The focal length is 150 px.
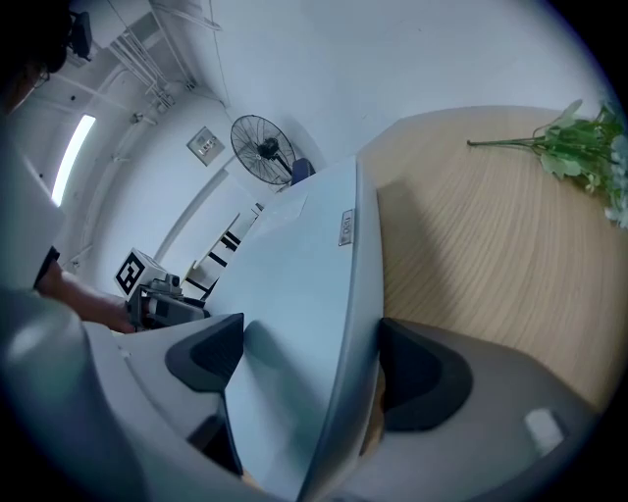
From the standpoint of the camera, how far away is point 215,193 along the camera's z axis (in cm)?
228.8

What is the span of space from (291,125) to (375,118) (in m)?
0.847

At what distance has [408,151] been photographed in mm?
249

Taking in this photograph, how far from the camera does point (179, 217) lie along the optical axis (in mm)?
2174

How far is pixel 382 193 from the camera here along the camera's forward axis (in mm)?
220

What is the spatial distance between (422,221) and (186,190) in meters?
3.184

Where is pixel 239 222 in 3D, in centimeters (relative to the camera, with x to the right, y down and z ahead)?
(-141.5, -50.4, 266.6)

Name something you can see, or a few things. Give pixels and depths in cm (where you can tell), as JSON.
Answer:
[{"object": "floor fan", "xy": [263, 148], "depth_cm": 123.9}, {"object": "folder", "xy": [295, 295]}]

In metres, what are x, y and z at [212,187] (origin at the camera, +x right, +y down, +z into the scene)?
(-1.788, -1.073, 2.228)

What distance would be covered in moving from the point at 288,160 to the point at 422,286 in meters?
1.599

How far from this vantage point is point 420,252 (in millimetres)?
127

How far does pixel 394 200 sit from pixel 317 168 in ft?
4.621

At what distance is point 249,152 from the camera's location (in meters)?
1.260

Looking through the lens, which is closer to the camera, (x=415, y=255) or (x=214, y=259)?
(x=415, y=255)

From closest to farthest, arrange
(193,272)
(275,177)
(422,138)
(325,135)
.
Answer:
(422,138) < (325,135) < (275,177) < (193,272)

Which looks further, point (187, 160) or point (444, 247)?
point (187, 160)

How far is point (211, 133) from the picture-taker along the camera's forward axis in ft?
5.947

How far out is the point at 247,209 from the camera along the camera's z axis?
8.594ft
